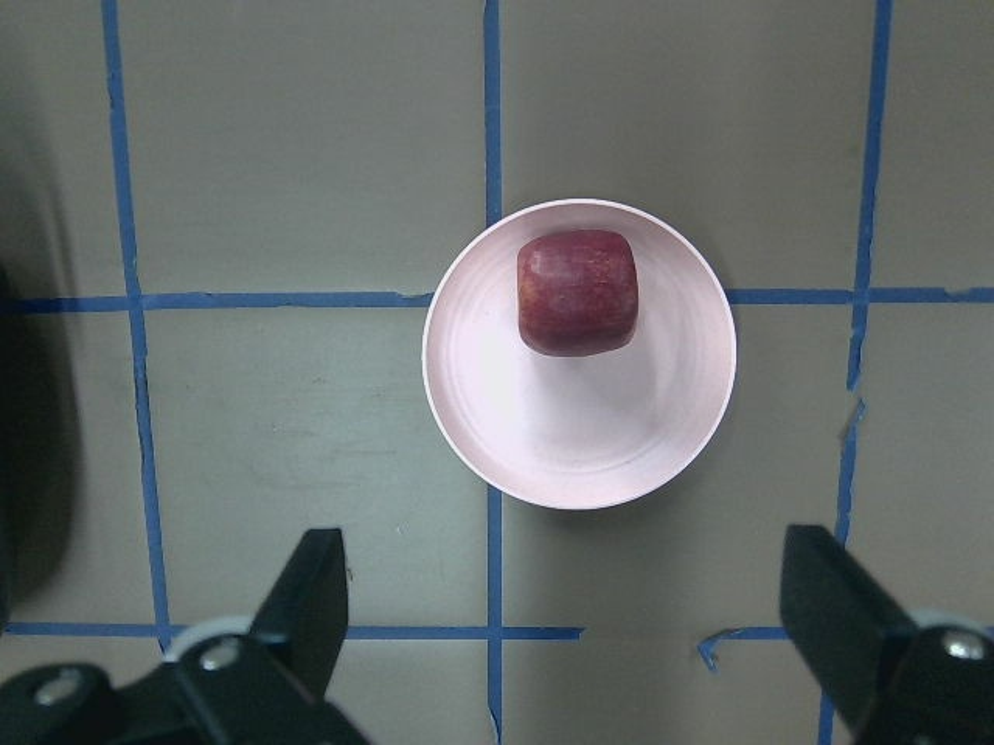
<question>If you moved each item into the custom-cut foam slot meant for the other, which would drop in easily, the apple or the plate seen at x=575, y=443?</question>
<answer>the apple</answer>
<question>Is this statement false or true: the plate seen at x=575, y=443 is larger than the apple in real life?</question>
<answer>true</answer>
